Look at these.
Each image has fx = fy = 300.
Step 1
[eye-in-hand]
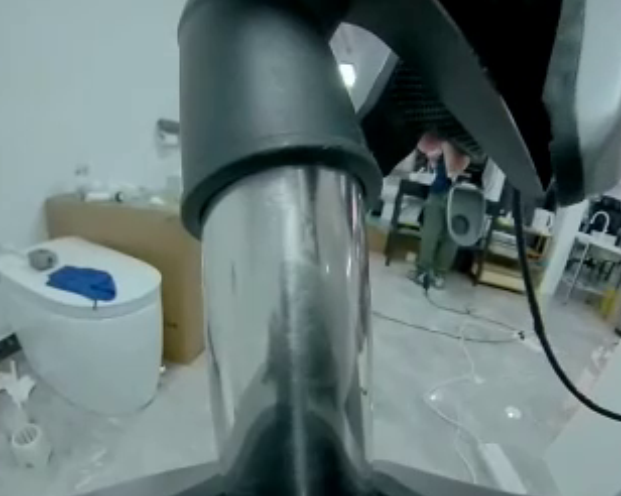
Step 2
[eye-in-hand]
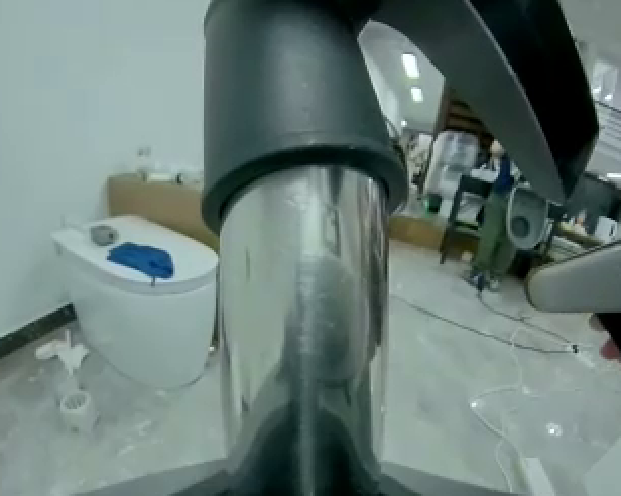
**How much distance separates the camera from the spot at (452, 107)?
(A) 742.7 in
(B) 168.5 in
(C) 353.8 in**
B

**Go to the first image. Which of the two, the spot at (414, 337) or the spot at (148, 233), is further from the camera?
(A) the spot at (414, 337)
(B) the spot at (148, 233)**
A

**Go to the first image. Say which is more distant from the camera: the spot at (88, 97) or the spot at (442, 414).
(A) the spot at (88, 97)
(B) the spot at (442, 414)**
A

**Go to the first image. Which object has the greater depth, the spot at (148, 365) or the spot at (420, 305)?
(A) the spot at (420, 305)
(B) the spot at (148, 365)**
A

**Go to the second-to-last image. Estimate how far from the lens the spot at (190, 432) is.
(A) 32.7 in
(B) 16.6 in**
A

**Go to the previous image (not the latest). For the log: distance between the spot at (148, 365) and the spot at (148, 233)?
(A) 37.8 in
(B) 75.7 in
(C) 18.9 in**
C

